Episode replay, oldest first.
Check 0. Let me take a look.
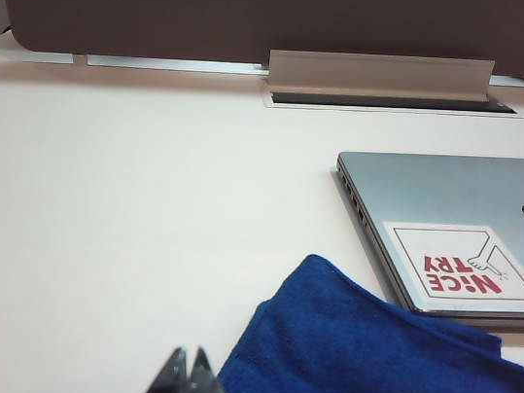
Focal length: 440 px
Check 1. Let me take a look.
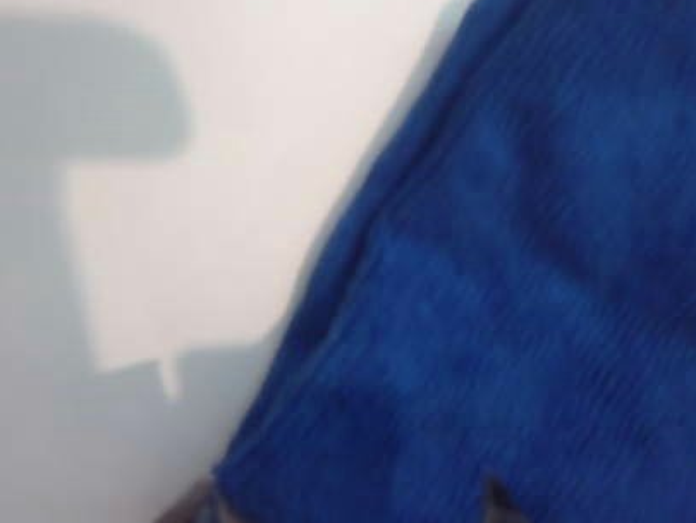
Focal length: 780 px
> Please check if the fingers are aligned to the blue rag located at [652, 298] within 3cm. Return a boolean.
False
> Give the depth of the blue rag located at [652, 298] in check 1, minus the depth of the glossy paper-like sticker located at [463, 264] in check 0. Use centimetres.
-17.5
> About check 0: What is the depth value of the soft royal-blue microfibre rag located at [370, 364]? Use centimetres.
25.2
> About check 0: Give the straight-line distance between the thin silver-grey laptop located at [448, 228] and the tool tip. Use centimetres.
32.8
